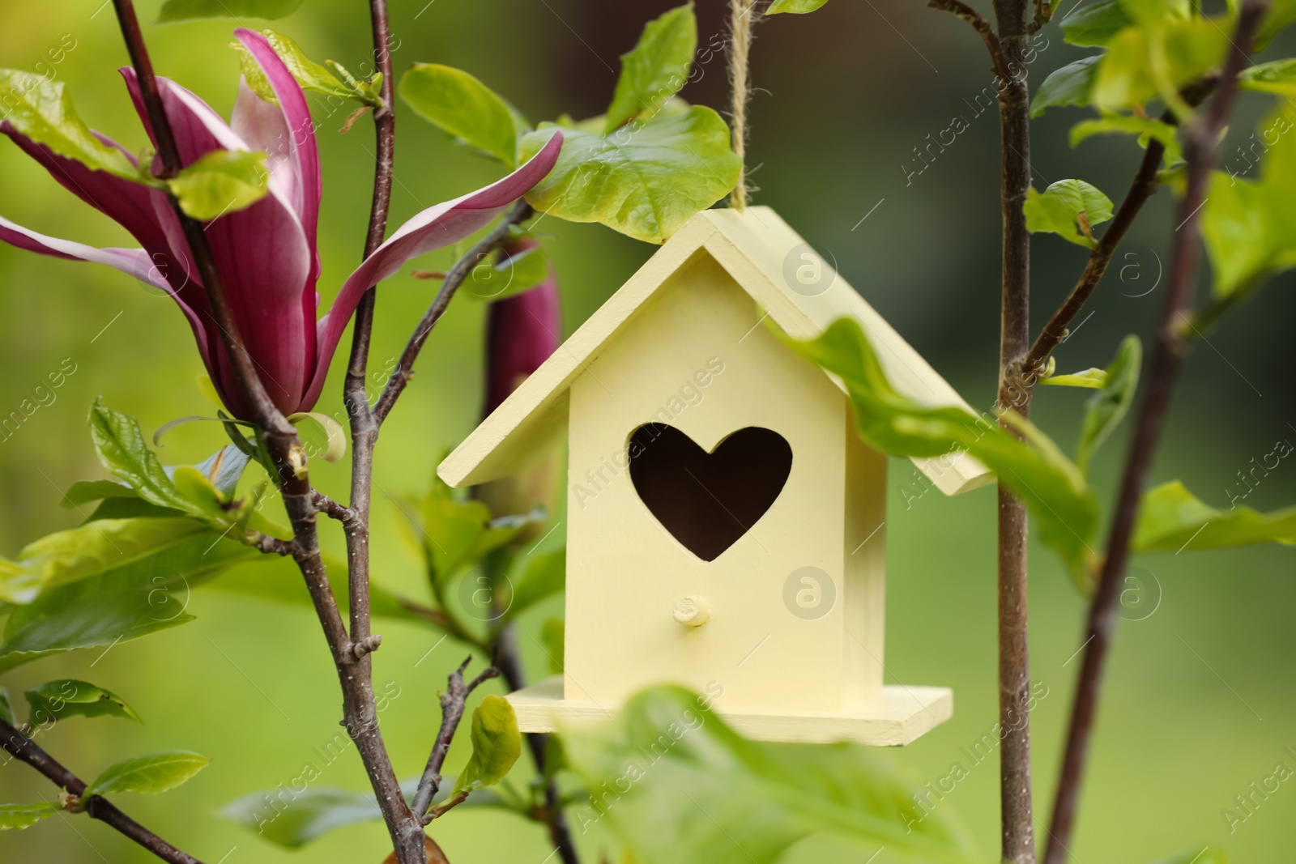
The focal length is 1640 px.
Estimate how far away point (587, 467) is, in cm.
47.5
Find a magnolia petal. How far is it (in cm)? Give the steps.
Location: (246, 261)
Edges: (174, 82), (298, 406)
Apparent size = sqrt((298 - 174)^2 + (406 - 82)^2) = 347 px
Real size ≈ 8.4 cm
Distance = focal length * real size / apparent size = 1640 * 8.4 / 347 = 39.7 cm
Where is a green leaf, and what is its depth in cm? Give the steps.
Location: (969, 436)
Edges: (786, 339), (1094, 529)
Apparent size = sqrt((1094 - 786)^2 + (529 - 339)^2) = 362 px
Real size ≈ 7.3 cm
Distance = focal length * real size / apparent size = 1640 * 7.3 / 362 = 33.1 cm
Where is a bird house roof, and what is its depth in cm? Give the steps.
Location: (768, 289)
Edges: (441, 464), (880, 317)
Apparent size = sqrt((880 - 441)^2 + (464 - 317)^2) = 463 px
Real size ≈ 13.2 cm
Distance = focal length * real size / apparent size = 1640 * 13.2 / 463 = 46.8 cm
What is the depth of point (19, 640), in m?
0.42
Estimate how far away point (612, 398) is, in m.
0.48
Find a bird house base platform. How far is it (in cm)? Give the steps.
Location: (768, 721)
Edges: (515, 710), (946, 718)
Apparent size = sqrt((946 - 515)^2 + (718 - 710)^2) = 431 px
Real size ≈ 11.7 cm
Distance = focal length * real size / apparent size = 1640 * 11.7 / 431 = 44.5 cm
